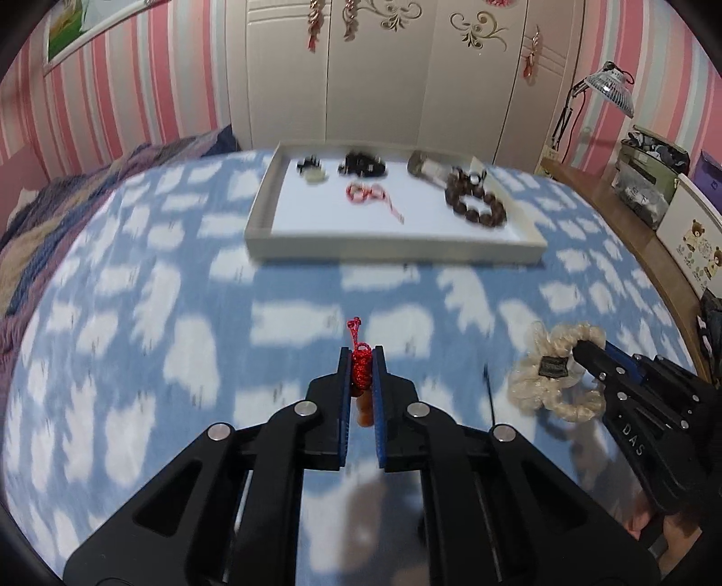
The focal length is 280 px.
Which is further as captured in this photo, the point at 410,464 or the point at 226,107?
the point at 226,107

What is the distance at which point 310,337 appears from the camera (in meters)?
0.209

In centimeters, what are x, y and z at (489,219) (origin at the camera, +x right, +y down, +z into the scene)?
(16.3, -8.6, 32.0)

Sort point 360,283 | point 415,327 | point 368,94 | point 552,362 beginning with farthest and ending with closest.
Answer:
point 368,94 > point 360,283 > point 415,327 > point 552,362

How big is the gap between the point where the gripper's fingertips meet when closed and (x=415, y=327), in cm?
10.4

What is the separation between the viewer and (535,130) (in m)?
1.008

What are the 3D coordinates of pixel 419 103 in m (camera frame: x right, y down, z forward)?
(0.244, -0.760, 0.946)

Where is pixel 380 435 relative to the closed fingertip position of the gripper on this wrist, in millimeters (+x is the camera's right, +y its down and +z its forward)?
(6, 7, -60)

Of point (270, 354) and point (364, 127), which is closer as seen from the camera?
point (270, 354)

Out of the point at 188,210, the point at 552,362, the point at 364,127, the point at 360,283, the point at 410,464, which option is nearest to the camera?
the point at 410,464

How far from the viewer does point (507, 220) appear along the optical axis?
1.130ft

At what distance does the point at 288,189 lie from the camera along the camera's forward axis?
13.52 inches

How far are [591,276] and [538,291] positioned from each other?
13.2cm

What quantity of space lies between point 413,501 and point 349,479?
0.043 m

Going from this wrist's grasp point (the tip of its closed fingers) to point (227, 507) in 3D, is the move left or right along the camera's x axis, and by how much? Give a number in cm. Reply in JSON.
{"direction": "left", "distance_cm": 3.1}

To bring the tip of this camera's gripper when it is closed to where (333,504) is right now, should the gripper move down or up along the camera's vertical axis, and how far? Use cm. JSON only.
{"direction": "down", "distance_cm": 9.7}

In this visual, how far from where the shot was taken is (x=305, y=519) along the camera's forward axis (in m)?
0.123

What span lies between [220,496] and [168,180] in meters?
0.476

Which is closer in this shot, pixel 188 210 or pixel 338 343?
pixel 338 343

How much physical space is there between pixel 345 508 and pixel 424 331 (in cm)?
14.8

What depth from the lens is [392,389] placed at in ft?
0.293

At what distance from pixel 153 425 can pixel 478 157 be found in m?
1.420

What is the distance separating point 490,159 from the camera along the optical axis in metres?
1.141

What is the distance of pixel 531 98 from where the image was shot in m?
0.885

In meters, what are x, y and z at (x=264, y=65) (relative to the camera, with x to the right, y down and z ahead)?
(-0.360, -0.835, 0.752)

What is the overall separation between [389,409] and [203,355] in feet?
0.558

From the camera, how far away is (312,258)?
10.10 inches
